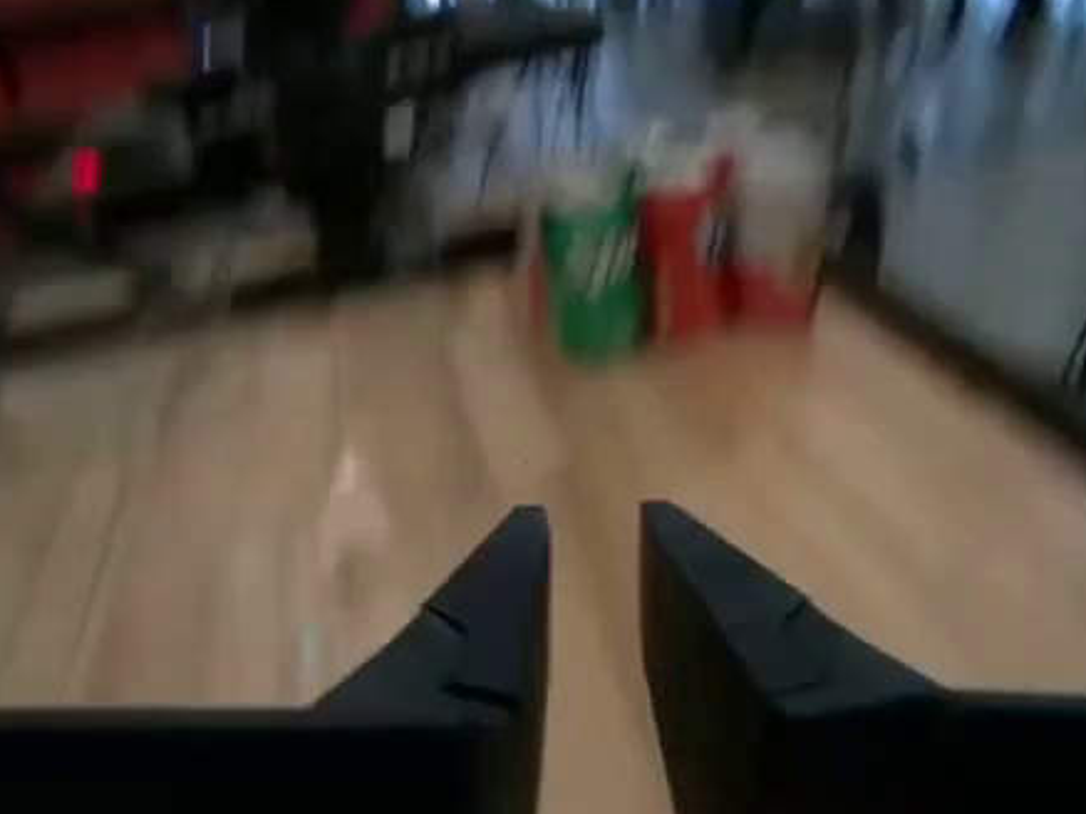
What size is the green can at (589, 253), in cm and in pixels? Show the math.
Actual span ≈ 12.6 cm
Endpoints: (583, 169), (598, 357)
Span in the image = √((598 − 583)² + (357 − 169)²) = 189 px
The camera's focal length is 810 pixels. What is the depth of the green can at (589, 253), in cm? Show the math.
Distance = focal length × actual span / span in the image = 810 × 12.6 / 189 = 54.0 cm
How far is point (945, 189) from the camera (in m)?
2.738
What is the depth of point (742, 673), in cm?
6.3
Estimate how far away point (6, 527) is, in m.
0.515
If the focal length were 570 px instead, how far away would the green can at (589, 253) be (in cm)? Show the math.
Distance = focal length × actual span / span in the image = 570 × 12.6 / 189 = 38.0 cm
